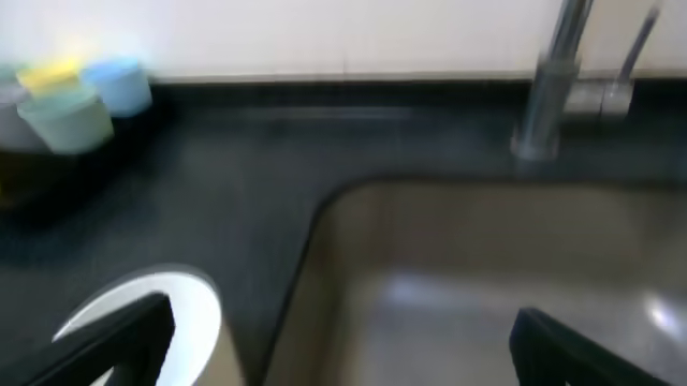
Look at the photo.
You're trying to reach the steel sink basin near 437,255. Move left or right? -> Right.
Is the faucet near 564,95 right of the gripper or left of it? -> Right.
Determine the axial distance between the fingertips and the faucet near 564,95. A rough figure will do. Write numbers in words. -> Two hundred seventy-eight millimetres.
